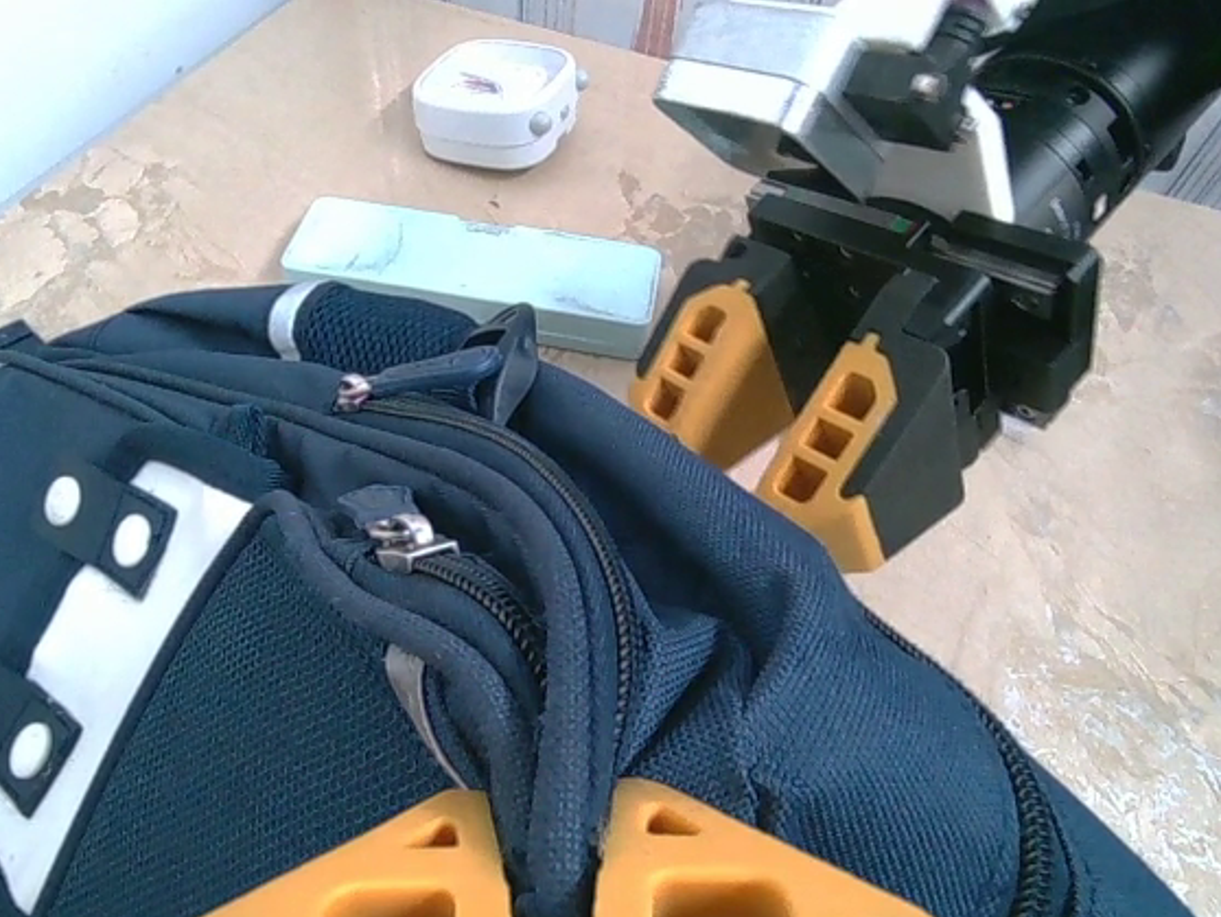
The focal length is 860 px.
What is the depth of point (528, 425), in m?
0.166
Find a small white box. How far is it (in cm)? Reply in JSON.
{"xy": [497, 101], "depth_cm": 51.2}
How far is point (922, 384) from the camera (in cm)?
18.9
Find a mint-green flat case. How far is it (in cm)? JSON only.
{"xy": [471, 270], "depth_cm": 44.3}
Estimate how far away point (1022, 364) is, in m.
0.204
